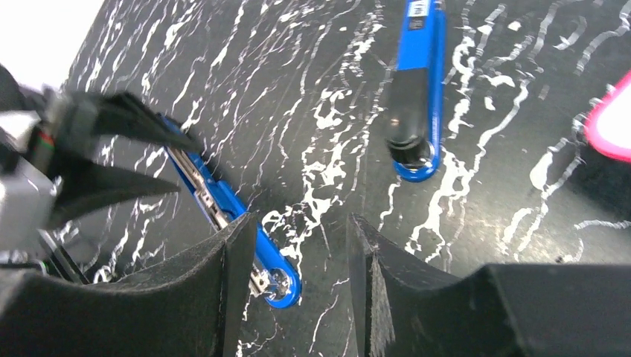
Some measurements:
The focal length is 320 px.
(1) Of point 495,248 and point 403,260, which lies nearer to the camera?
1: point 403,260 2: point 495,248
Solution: 1: point 403,260
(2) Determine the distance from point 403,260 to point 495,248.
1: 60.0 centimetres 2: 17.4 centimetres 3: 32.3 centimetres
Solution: 2: 17.4 centimetres
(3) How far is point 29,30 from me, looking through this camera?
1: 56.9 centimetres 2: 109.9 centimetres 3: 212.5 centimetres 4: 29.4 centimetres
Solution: 1: 56.9 centimetres
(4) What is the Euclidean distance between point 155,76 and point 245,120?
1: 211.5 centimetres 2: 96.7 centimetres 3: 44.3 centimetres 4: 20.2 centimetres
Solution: 4: 20.2 centimetres
